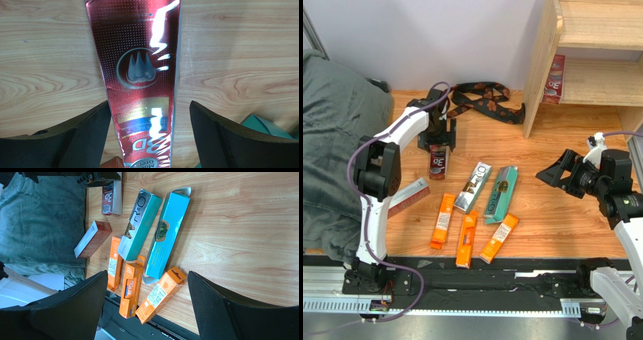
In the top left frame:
The left/right displacement of the glossy dark red box @ (140, 52) relative to the tool tip is 0.7 centimeters to the left.
To be level with the glossy dark red box @ (140, 52), the gripper must still advance 0.6 centimeters.
